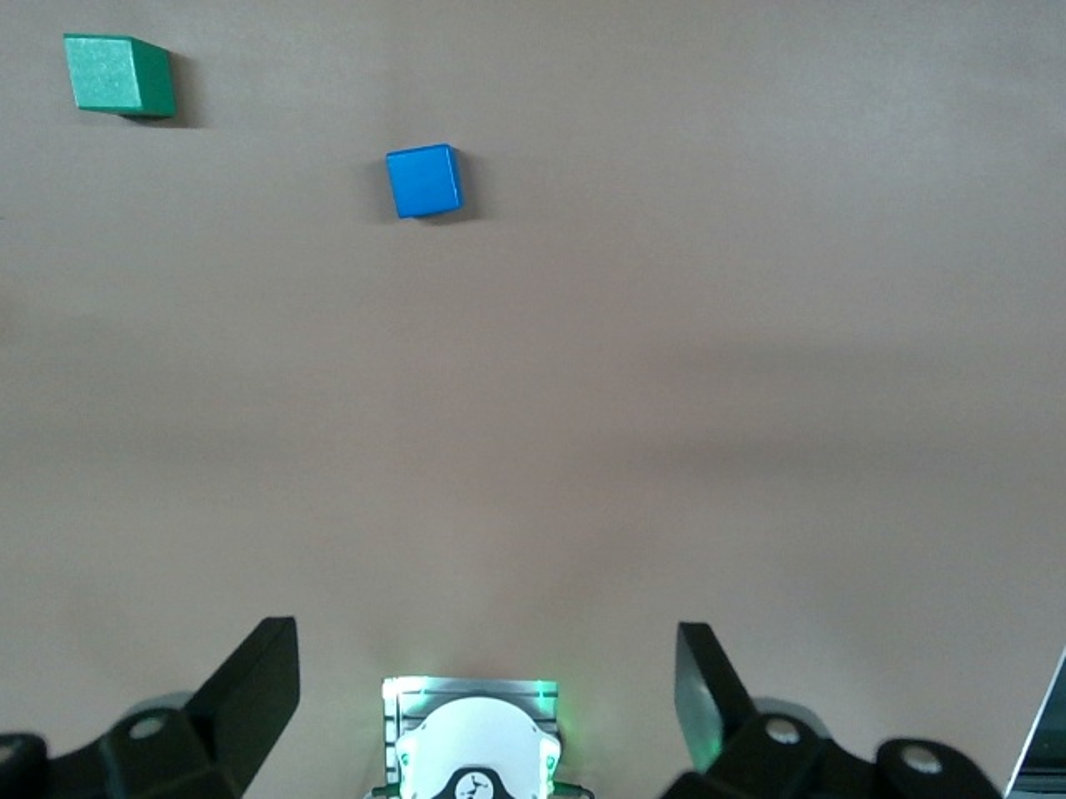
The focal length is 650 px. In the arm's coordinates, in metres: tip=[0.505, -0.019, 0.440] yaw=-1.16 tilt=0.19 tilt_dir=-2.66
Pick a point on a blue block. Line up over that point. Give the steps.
Blue block: at (423, 173)
Spot straight below the gripper: (512, 322)
Offset right in the picture ~ -0.064 m
Offset up in the picture ~ 0.126 m
Picture right, in the arm's axes = (cos(yaw), sin(yaw)) = (cos(-1.16), sin(-1.16)) = (0.399, -0.917)
Picture up, in the arm's axes = (-sin(yaw), cos(yaw)) = (0.917, 0.399)
Move = offset right * picture right + offset up * picture up = -0.064 * (0.399, -0.917) + 0.126 * (0.917, 0.399) = (0.090, 0.109) m
Goal = tip + move = (0.505, -0.019) + (0.090, 0.109) = (0.595, 0.090) m
Length of the move = sqrt(0.090**2 + 0.109**2) = 0.141 m
Lined up before the move (within 0.02 m)? 0.141 >= 0.02, so no
